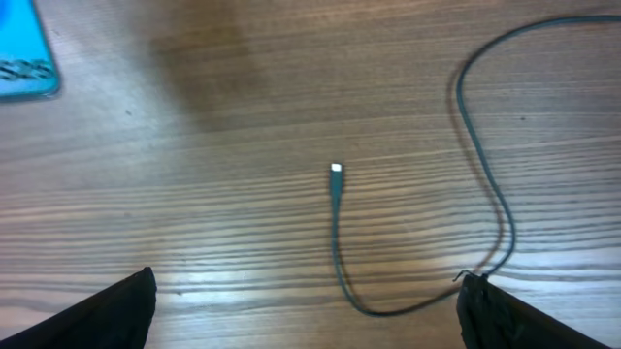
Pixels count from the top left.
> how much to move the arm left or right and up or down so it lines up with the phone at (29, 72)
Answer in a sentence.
It needs 5.1 inches left and 2.1 inches up.
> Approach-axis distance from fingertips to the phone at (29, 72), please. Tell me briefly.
Roughly 3.0 inches ahead of the tips.
